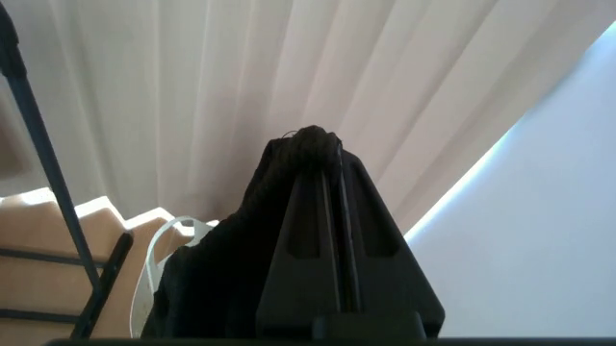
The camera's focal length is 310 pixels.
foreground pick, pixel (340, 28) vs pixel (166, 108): pixel (340, 28)
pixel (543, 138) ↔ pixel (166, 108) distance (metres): 0.920
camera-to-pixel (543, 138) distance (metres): 0.728
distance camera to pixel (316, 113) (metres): 0.794
